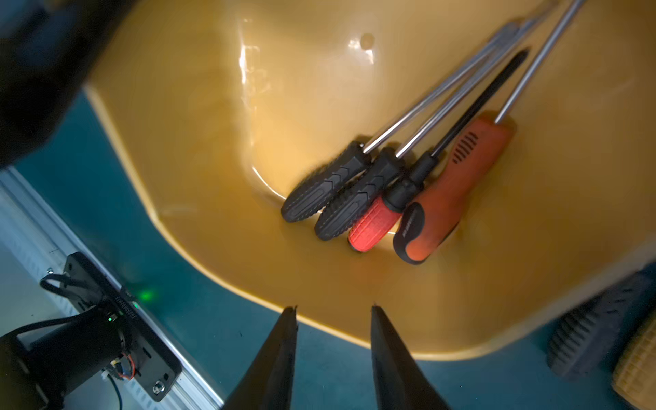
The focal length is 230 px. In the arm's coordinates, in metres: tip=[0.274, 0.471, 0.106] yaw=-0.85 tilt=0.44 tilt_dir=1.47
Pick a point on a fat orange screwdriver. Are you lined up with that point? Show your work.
Fat orange screwdriver: pixel (451, 199)
Spot straight below the gripper: (351, 278)
Error right in the image: about 0.051 m
Error up in the image: about 0.048 m
Image right, in the arm's axes = (cos(yaw), sin(yaw)) = (cos(-0.85), sin(-0.85)) = (0.660, -0.751)
Image up, in the arm's axes = (-sin(yaw), cos(yaw)) = (0.751, 0.660)
Move = error right * image right + error up * image up = 0.051 * (0.660, -0.751) + 0.048 * (0.751, 0.660) = (0.070, -0.007) m
Target = tip + move = (0.274, 0.471) + (0.070, -0.007) = (0.344, 0.464) m
Length of the move = sqrt(0.070^2 + (-0.007)^2) = 0.070 m
Lined up (within 0.02 m)? 0.070 >= 0.02, so no
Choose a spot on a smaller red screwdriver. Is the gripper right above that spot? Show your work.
Smaller red screwdriver: pixel (373, 224)
Spot straight below the gripper: (351, 278)
Error right in the image: about 0.011 m
Error up in the image: about 0.030 m
Image right, in the arm's axes = (cos(yaw), sin(yaw)) = (cos(-0.85), sin(-0.85)) = (0.660, -0.751)
Image up, in the arm's axes = (-sin(yaw), cos(yaw)) = (0.751, 0.660)
Move = error right * image right + error up * image up = 0.011 * (0.660, -0.751) + 0.030 * (0.751, 0.660) = (0.030, 0.012) m
Target = tip + move = (0.274, 0.471) + (0.030, 0.012) = (0.304, 0.483) m
Length of the move = sqrt(0.030^2 + 0.012^2) = 0.032 m
Lined up (within 0.02 m)? 0.032 >= 0.02, so no
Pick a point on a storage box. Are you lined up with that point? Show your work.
Storage box: pixel (212, 123)
Spot straight below the gripper: (351, 278)
Error right in the image: about -0.076 m
Error up in the image: about 0.085 m
Image right, in the arm's axes = (cos(yaw), sin(yaw)) = (cos(-0.85), sin(-0.85)) = (0.660, -0.751)
Image up, in the arm's axes = (-sin(yaw), cos(yaw)) = (0.751, 0.660)
Move = error right * image right + error up * image up = -0.076 * (0.660, -0.751) + 0.085 * (0.751, 0.660) = (0.014, 0.113) m
Target = tip + move = (0.274, 0.471) + (0.014, 0.113) = (0.288, 0.584) m
Length of the move = sqrt(0.014^2 + 0.113^2) = 0.114 m
Lined up (within 0.02 m)? 0.114 >= 0.02, so no
